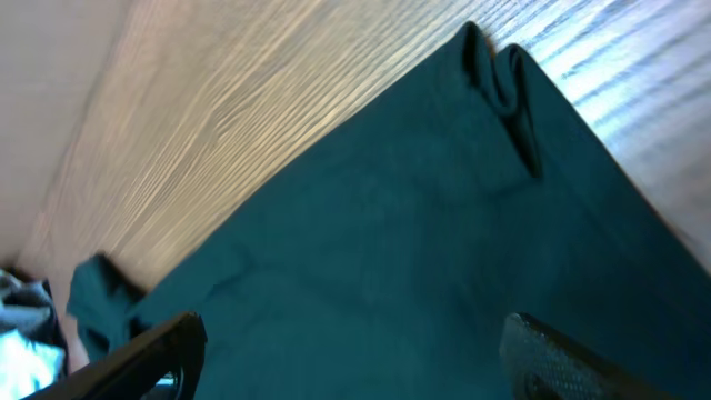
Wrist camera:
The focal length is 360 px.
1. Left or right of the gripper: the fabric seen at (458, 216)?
Right
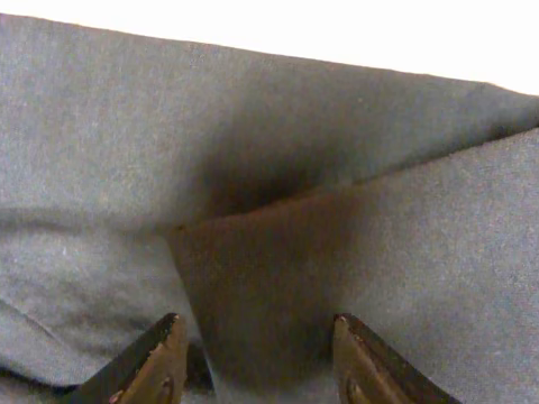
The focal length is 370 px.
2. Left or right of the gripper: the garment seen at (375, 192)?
Right
